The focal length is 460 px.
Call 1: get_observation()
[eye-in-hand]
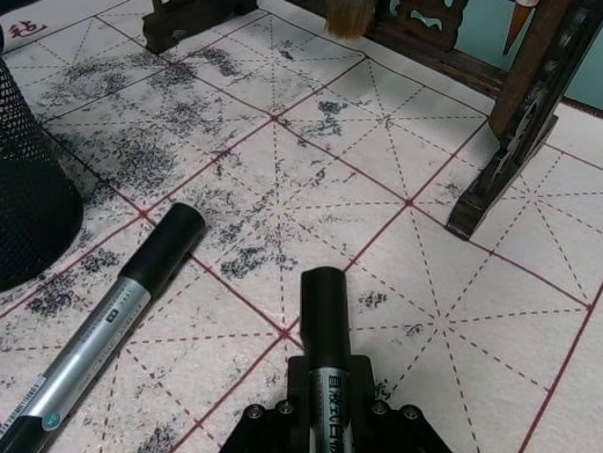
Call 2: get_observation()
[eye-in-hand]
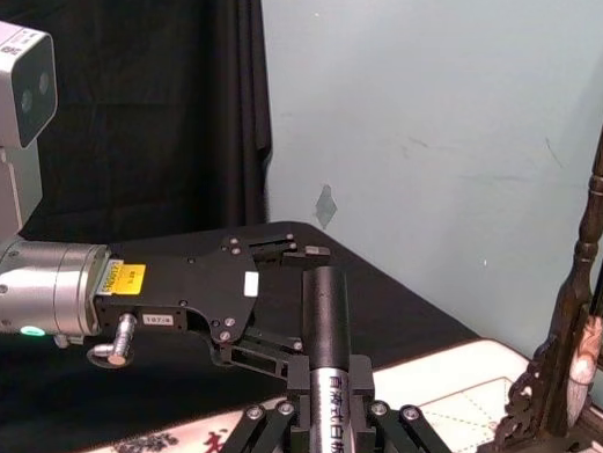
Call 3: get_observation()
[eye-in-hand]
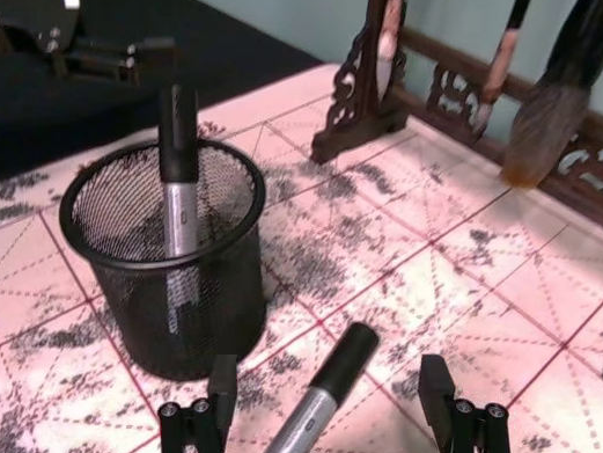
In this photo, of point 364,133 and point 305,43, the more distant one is point 305,43.
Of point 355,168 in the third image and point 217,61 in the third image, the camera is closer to point 355,168 in the third image.
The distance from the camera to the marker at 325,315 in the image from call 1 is 16.8 cm.
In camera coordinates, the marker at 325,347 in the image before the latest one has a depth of 16.1 cm.
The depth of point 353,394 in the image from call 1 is 15.0 cm.
